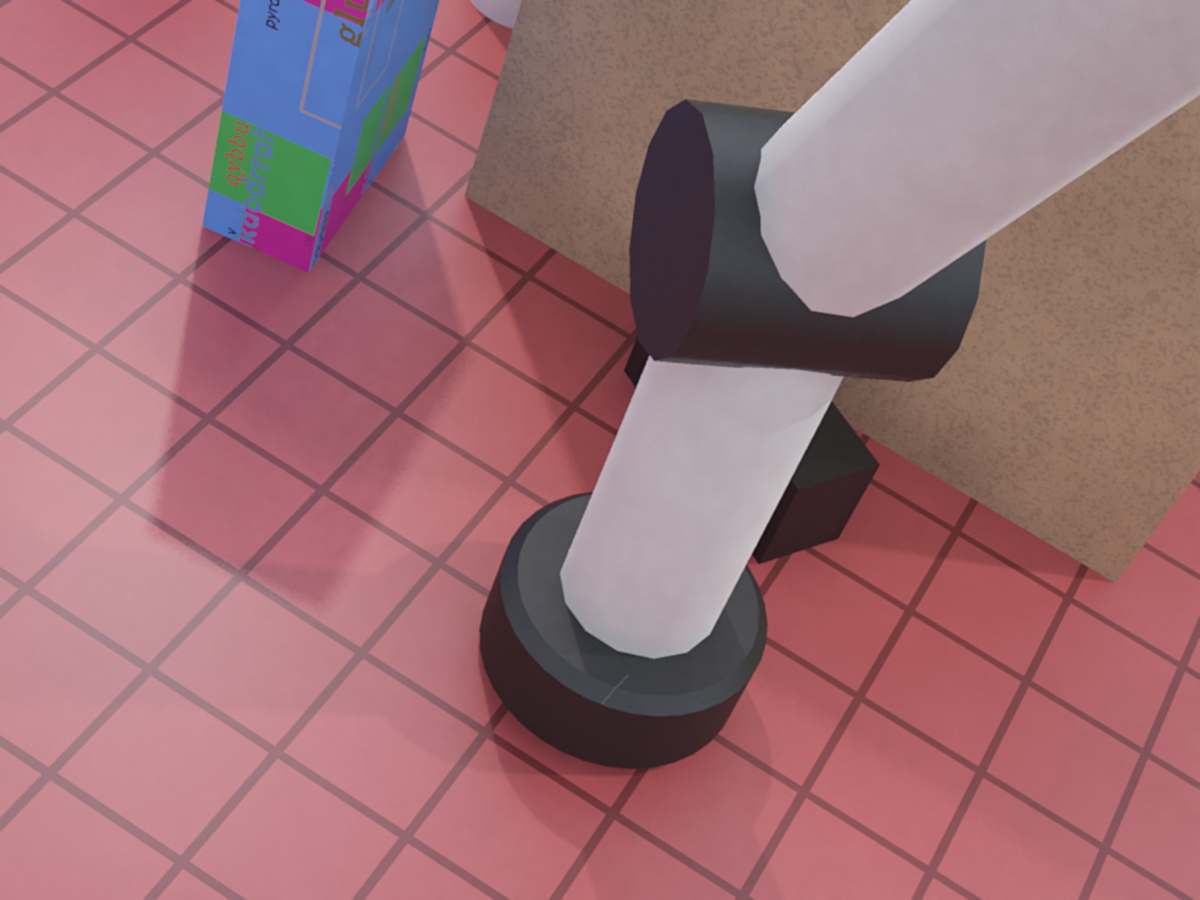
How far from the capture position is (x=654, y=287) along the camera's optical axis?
475 mm

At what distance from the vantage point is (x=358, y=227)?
693 millimetres

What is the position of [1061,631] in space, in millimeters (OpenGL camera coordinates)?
(149, -59, -657)

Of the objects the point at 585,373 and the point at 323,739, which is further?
the point at 585,373

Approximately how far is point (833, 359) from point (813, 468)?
0.16 meters

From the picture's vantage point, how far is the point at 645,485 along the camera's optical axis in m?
0.52

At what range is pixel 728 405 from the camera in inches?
19.14

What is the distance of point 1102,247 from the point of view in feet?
1.99

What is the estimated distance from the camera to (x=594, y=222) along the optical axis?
0.70 metres

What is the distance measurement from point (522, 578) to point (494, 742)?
0.05m

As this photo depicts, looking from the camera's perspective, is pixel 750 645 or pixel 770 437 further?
pixel 750 645

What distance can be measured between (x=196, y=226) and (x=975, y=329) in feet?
0.84

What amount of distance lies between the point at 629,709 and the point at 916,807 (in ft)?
0.33

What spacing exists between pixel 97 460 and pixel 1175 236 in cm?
32.2

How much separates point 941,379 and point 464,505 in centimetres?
16.3

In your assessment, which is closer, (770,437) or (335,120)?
(770,437)

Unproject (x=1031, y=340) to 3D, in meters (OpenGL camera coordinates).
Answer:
(0.135, 0.034, -0.638)

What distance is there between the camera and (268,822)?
535 millimetres

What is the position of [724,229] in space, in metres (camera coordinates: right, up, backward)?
(0.027, 0.048, -0.440)

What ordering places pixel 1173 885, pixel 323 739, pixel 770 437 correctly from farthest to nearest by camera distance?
pixel 1173 885, pixel 323 739, pixel 770 437

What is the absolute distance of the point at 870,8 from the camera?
597 mm

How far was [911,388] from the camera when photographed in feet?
2.20

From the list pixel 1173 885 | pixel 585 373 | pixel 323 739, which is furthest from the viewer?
pixel 585 373
